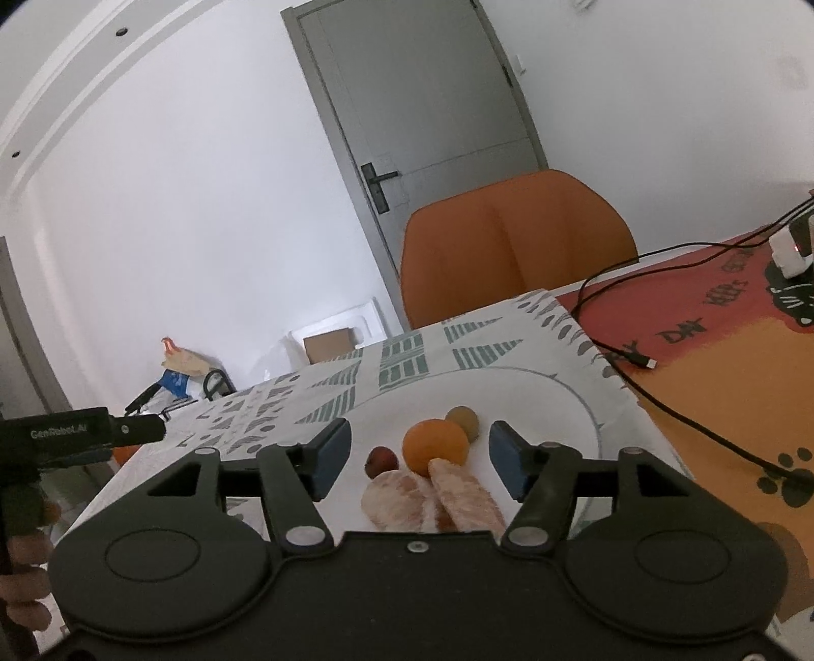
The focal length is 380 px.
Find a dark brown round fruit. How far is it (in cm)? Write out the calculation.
Position in the image: (382, 460)
Edge pixels: (364, 467), (395, 454)
Apparent size = sqrt((395 - 364)**2 + (467 - 454)**2) = 34 px
Physical size ~ 2.4 cm
Depth = focal length * physical size / apparent size = 380 * 2.4 / 34 = 26.8 cm
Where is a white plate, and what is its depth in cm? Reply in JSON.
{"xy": [544, 412], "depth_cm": 22.9}
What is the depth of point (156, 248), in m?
1.677
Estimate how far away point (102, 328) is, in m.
1.819
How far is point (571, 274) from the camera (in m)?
0.729
